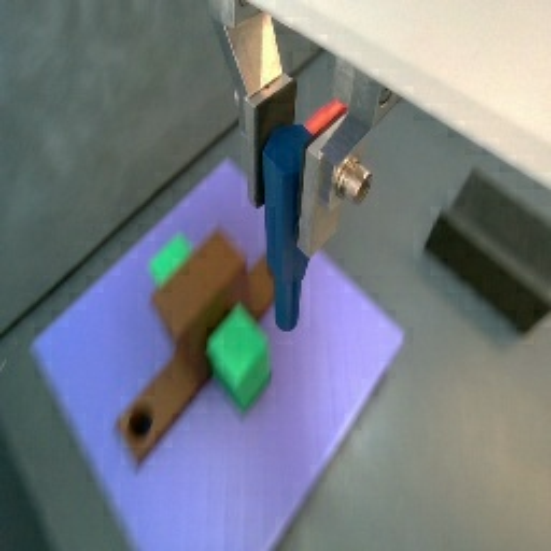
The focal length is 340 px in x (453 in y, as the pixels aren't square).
Which has the larger depth value, the spot at pixel <308, 224> or the spot at pixel <362, 461>?
the spot at pixel <362, 461>
Tell me if the spot at pixel <192, 50> is farther away than the spot at pixel <52, 403>.
yes
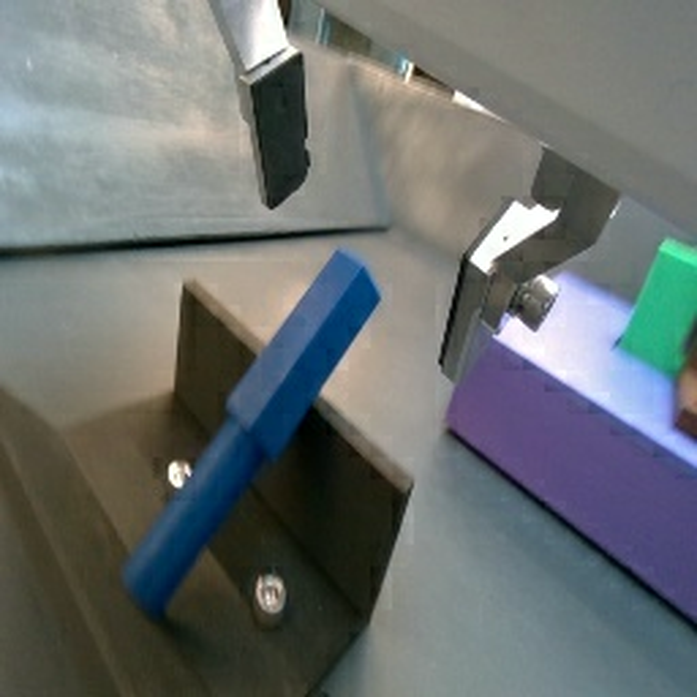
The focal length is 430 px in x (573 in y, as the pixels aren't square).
Which has the larger depth value, the spot at pixel <126, 635> or the spot at pixel <374, 643>?
the spot at pixel <374, 643>
Tell me if the spot at pixel <25, 284> is farther away than the spot at pixel <121, 665>.
yes
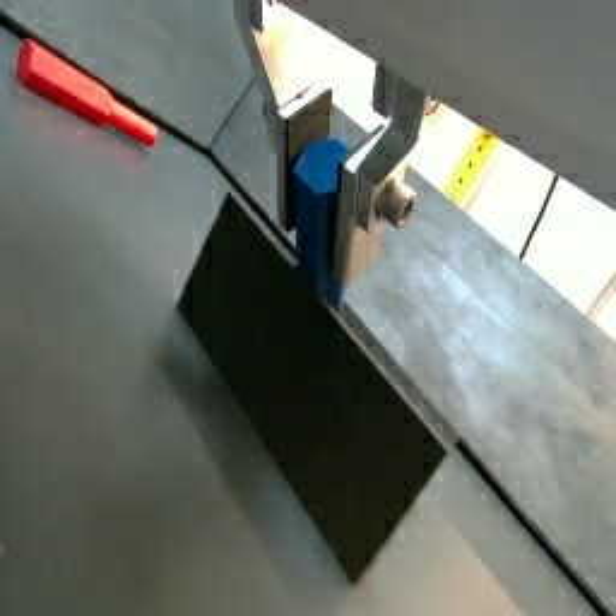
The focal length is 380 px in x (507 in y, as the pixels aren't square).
Which has the larger depth value, the spot at pixel <282, 109> or the spot at pixel <583, 289>?
the spot at pixel <583, 289>
Tell me if the spot at pixel <152, 415> is farther away than the spot at pixel <210, 172>.
no
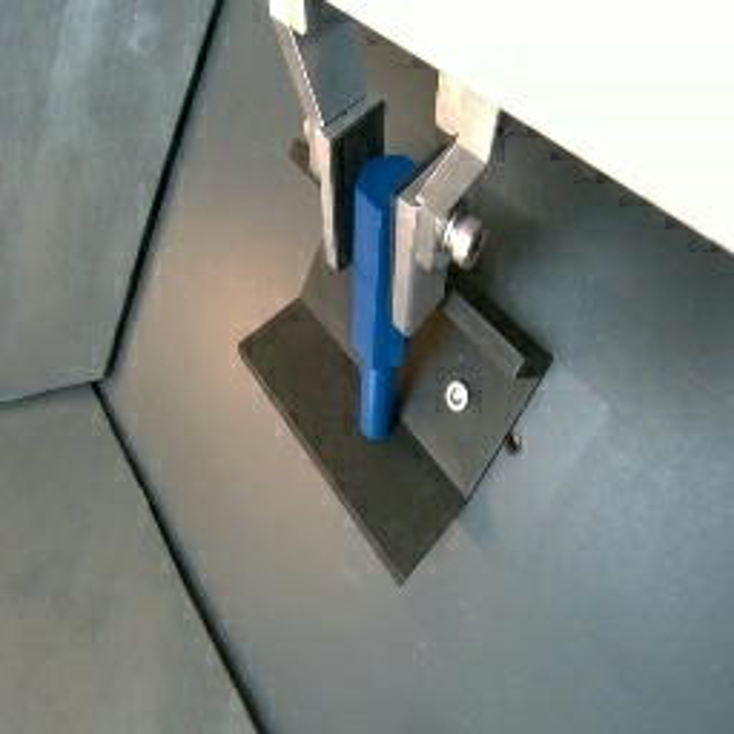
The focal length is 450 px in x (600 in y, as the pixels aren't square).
Which has the larger depth value, the spot at pixel <173, 402> or the spot at pixel <356, 250>?
the spot at pixel <173, 402>
Tell me if the spot at pixel <256, 116> is farther away than the spot at pixel <480, 50>.
yes
